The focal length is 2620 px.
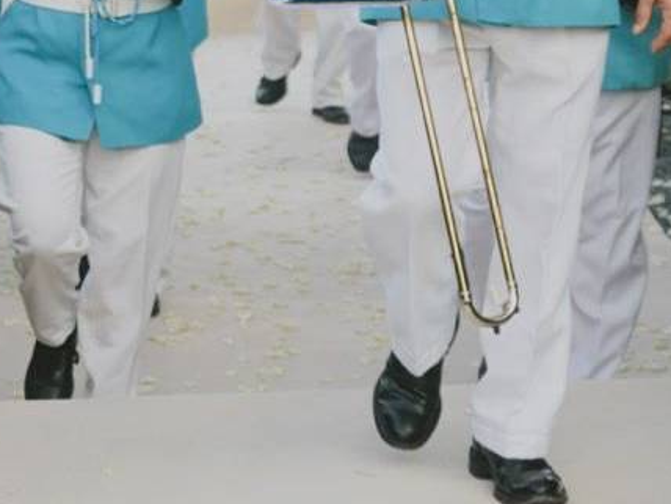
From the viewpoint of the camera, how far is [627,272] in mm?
7088

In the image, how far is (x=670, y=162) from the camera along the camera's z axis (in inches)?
448

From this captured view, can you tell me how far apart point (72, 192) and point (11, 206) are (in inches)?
6.3

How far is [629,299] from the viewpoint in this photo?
7.11 m

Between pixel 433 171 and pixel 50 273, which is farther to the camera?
pixel 50 273

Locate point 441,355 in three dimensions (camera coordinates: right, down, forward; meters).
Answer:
(0.22, 0.21, 5.36)

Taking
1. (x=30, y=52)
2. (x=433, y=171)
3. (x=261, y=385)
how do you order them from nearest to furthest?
(x=433, y=171)
(x=30, y=52)
(x=261, y=385)

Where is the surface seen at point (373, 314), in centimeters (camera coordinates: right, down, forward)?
(13, 22, 899)

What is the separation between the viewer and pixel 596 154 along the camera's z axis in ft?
22.7

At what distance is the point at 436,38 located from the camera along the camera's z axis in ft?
17.1

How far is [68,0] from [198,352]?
2.12m

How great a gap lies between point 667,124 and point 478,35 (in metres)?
7.08

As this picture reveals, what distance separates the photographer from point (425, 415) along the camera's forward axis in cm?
542

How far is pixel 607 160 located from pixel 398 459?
1630 millimetres

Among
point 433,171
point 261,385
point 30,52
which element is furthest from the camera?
point 261,385

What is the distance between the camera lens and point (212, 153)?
1176 centimetres

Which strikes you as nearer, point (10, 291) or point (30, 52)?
point (30, 52)

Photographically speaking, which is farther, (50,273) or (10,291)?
(10,291)

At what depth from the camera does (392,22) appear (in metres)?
5.23

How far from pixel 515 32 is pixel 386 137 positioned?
13.1 inches

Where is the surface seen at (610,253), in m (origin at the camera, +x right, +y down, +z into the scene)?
(0.74, 0.00, 7.04)

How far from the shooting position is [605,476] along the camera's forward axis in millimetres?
5443

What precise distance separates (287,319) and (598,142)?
2221 mm
